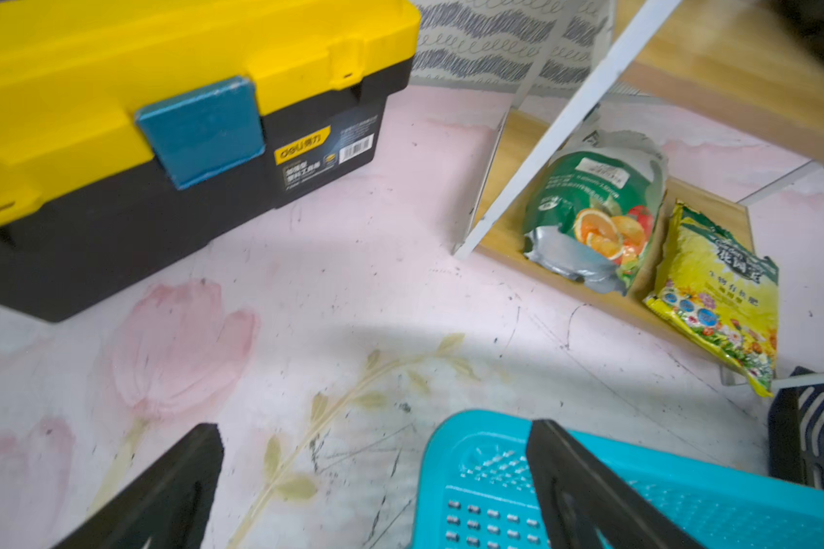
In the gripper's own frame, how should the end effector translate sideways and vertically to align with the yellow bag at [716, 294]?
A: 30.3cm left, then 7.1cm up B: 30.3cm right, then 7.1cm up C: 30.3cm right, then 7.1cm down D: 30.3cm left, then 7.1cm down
C
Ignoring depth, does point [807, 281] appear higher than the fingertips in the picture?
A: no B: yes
B
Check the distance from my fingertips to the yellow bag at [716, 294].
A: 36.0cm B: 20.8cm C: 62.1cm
A
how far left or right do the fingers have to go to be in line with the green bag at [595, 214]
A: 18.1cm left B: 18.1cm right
B
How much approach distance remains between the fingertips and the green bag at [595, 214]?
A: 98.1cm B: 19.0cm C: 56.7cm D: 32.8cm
B
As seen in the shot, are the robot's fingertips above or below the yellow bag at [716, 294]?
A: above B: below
B
